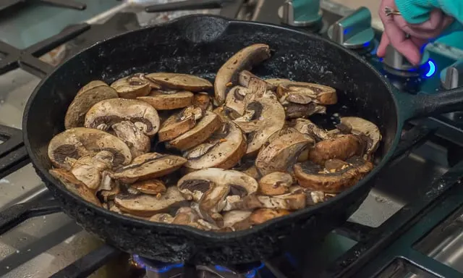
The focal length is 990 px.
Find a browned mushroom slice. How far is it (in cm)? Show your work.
Location: (86, 146)
Edges: (48, 146), (128, 147)
Apparent size = sqrt((128 - 48)^2 + (147 - 146)^2) = 80 px
True size: about 6.3 cm
Depth = focal length * true size / apparent size = 990 * 6.3 / 80 = 78.0 cm
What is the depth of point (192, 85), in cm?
86.3
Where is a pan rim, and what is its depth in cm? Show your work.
Location: (190, 229)
Edges: (28, 153), (398, 133)
Apparent size = sqrt((398 - 28)^2 + (153 - 133)^2) = 371 px
True size: about 24.6 cm
Depth = focal length * true size / apparent size = 990 * 24.6 / 371 = 65.6 cm
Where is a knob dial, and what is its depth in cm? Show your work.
Location: (353, 30)
Edges: (331, 39), (370, 22)
Apparent size = sqrt((370 - 331)^2 + (39 - 22)^2) = 43 px
True size: about 4.0 cm
Depth = focal length * true size / apparent size = 990 * 4.0 / 43 = 92.1 cm
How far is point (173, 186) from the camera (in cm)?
76.2
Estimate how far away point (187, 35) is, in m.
0.906
